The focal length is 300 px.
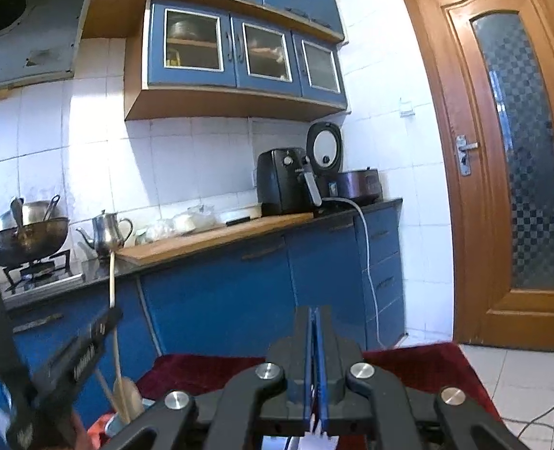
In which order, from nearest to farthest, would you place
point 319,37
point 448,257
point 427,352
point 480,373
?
point 427,352 → point 480,373 → point 448,257 → point 319,37

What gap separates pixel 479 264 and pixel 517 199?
0.351m

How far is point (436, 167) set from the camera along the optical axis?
121.6 cm

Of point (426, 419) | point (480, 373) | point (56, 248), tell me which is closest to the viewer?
point (426, 419)

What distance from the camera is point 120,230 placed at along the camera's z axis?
97.2 cm

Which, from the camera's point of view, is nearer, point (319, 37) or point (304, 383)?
point (304, 383)

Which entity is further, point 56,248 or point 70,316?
point 56,248

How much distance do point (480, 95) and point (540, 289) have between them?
0.910 m

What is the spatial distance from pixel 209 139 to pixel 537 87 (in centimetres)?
148.4

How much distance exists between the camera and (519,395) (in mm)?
711

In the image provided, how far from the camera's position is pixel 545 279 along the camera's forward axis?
86.7 centimetres

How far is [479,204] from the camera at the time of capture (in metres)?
1.064

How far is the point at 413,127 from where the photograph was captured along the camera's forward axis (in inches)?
49.64

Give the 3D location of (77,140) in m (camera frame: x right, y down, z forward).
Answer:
(-0.789, -0.334, 0.925)

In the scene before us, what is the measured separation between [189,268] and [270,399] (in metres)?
0.679

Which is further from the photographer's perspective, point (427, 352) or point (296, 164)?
point (296, 164)

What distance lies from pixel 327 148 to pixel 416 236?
2.133ft

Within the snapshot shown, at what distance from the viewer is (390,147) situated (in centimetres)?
138.0

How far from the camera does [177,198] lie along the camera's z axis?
47.38 inches

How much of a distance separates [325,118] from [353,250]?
0.879 meters

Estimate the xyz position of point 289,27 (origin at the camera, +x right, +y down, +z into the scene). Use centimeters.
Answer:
(3.6, -97.9, 122.4)

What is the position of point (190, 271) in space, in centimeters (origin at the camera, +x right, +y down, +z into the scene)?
(-22.0, 11.3, 71.2)

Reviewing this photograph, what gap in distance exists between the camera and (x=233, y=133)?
4.558 ft
